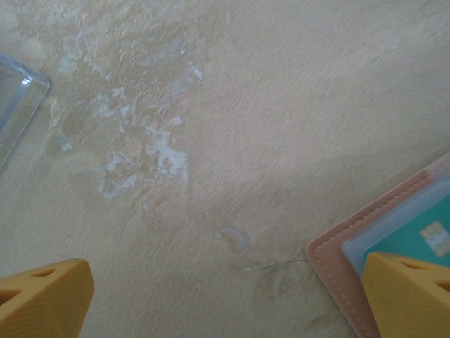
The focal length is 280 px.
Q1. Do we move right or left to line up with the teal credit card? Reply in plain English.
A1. Going by the photo, right.

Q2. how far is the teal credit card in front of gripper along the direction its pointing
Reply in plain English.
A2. Approx. 1.0cm.

